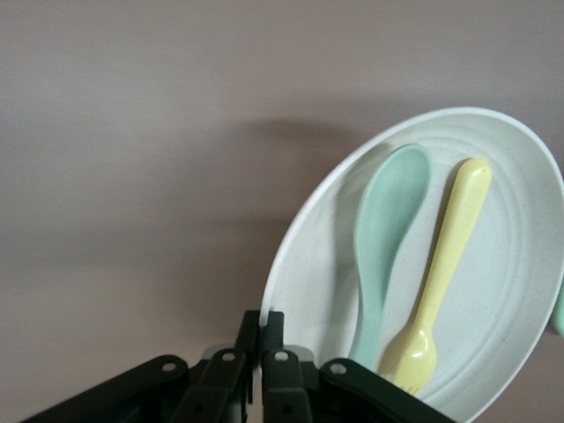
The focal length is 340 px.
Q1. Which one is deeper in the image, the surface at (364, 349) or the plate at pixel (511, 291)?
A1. plate at pixel (511, 291)

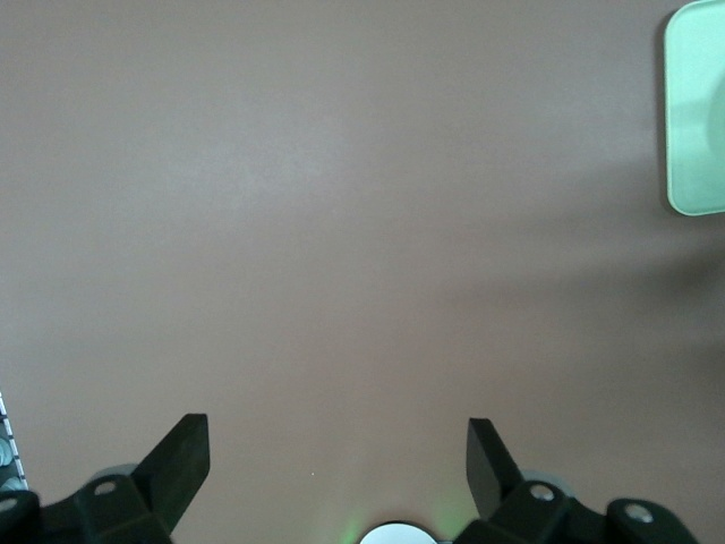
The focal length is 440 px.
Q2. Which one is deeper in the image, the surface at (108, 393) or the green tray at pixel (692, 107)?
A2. surface at (108, 393)

